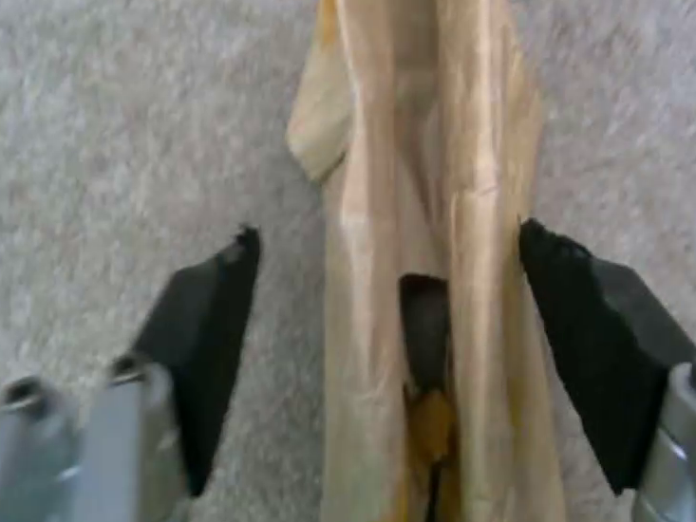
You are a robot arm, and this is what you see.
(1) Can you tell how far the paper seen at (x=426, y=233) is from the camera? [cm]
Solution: 13.1 cm.
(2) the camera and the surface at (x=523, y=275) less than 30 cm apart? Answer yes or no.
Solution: Yes.
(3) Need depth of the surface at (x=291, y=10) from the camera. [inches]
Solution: 6.7 in.
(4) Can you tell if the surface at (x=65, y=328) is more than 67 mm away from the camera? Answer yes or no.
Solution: Yes.
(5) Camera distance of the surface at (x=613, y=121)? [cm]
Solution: 15.5 cm.
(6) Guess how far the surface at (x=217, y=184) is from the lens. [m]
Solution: 0.159 m.
